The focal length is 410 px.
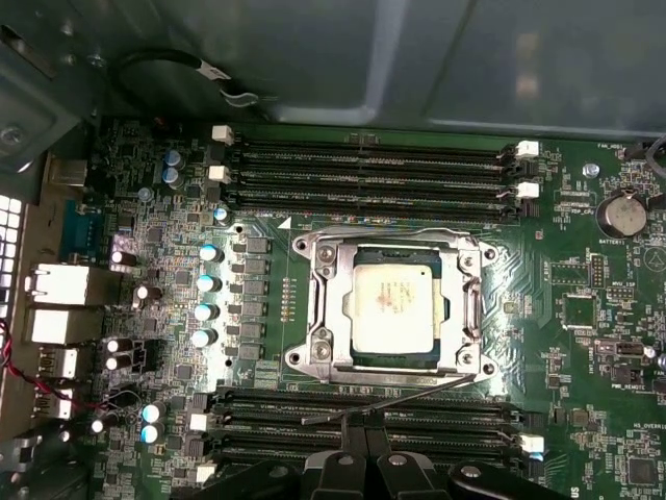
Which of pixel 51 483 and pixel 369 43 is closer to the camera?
pixel 369 43

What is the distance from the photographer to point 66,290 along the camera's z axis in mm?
176

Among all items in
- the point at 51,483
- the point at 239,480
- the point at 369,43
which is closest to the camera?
the point at 239,480

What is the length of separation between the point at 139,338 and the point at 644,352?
238mm

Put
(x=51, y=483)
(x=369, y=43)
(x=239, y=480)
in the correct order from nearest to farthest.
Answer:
(x=239, y=480)
(x=369, y=43)
(x=51, y=483)

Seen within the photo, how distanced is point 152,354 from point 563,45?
0.216 m

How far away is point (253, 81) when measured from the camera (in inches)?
7.31

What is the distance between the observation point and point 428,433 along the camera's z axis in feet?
0.633

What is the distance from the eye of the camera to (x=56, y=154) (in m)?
0.188

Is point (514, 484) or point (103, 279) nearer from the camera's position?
point (514, 484)

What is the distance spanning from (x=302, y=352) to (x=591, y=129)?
0.183 metres

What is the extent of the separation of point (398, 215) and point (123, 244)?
13.9 centimetres

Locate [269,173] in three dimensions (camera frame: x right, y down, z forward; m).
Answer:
(-0.032, -0.042, 0.211)

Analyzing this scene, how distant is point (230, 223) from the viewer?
8.23 inches

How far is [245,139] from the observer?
0.209 m

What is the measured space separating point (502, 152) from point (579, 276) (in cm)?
7.3

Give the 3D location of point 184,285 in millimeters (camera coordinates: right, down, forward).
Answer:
(-73, 15, 205)

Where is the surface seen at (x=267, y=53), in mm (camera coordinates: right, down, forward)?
(-25, -81, 164)

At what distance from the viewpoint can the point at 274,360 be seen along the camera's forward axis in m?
0.201

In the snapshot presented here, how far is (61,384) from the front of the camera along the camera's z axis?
7.35 inches

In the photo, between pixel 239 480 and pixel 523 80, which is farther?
pixel 523 80

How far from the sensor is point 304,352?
0.200 metres

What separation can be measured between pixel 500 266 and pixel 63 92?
0.203 meters
